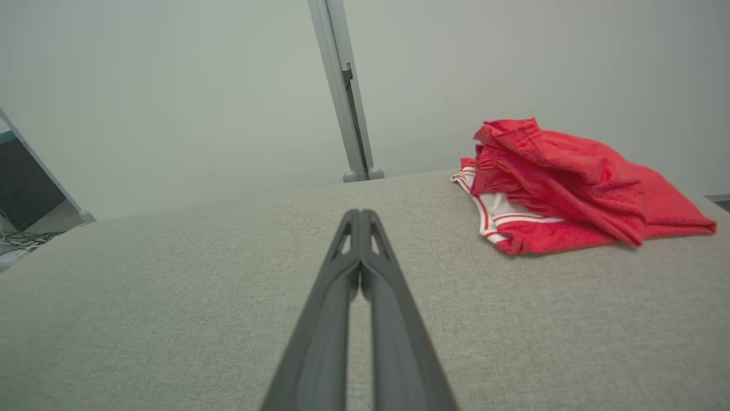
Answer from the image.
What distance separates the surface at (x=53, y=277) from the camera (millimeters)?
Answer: 384 mm.
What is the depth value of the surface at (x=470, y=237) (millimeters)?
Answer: 282 mm from the camera.
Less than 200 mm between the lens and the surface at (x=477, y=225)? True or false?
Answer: false
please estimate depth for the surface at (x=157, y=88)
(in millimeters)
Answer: Depth: 668 mm.
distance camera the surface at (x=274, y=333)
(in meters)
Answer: I'd say 0.231 m.
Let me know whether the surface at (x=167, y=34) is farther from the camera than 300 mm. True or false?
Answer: true
